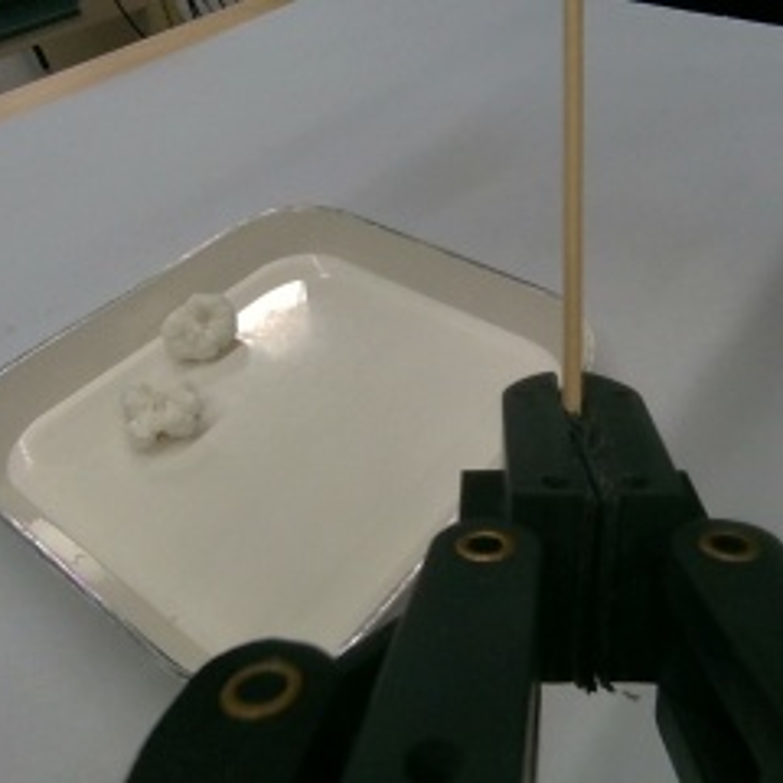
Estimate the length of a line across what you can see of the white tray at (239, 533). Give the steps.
Physical span ≈ 15.2 cm
Opposite edges: (94, 599), (404, 238)
Apparent span = √((404 − 94)² + (599 − 238)²) = 476 px
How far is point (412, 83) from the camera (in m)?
0.399
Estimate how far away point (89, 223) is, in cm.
30.8
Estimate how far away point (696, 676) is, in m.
0.069
